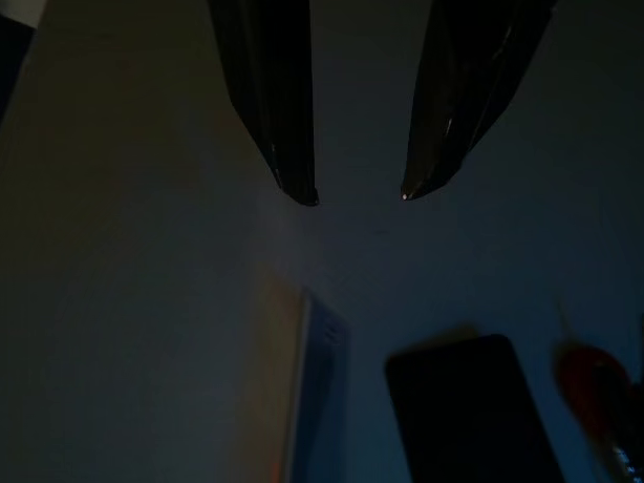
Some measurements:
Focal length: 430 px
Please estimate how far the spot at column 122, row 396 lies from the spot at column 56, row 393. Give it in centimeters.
Just about 1.1 cm.
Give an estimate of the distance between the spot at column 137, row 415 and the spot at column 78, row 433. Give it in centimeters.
Straight line: 0.9 cm.
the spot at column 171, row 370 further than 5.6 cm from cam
Yes
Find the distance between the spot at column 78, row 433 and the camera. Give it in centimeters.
6.7 cm, roughly.
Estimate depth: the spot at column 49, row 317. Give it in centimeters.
It's 7.3 cm away.
